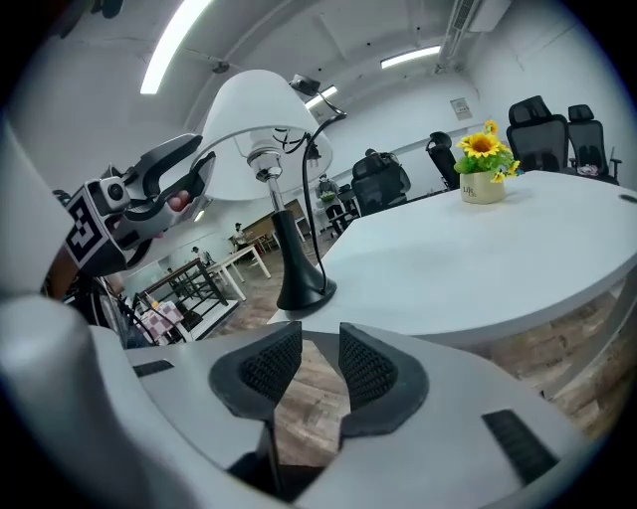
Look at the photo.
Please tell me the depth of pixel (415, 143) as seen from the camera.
2.656 m, roughly.
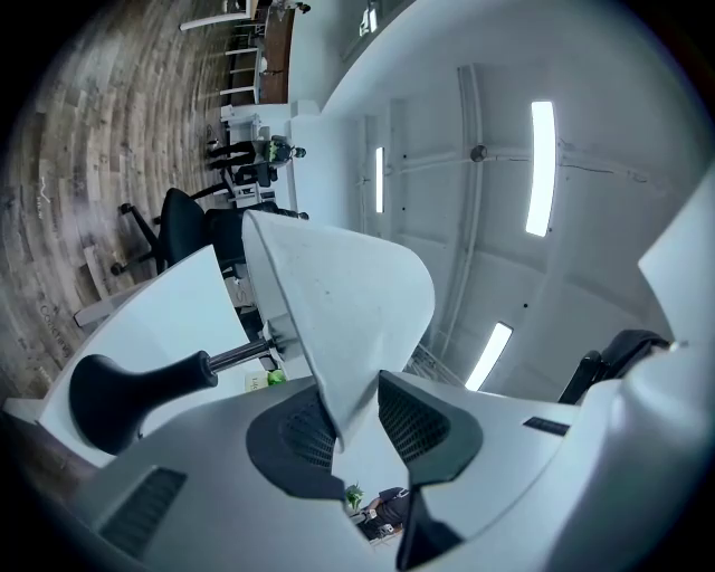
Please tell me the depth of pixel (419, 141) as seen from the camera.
2.293 m, roughly.
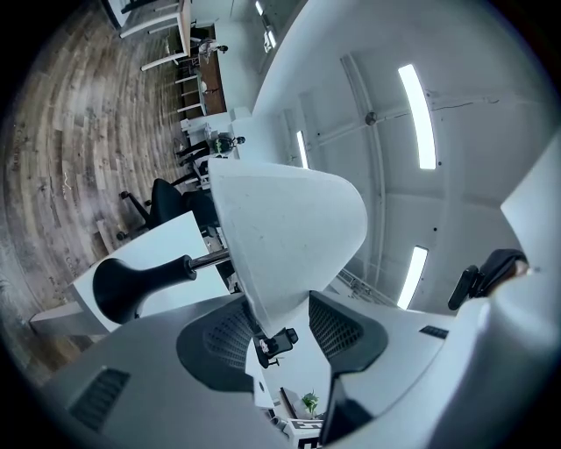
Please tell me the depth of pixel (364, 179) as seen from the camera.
2.295 m, roughly.
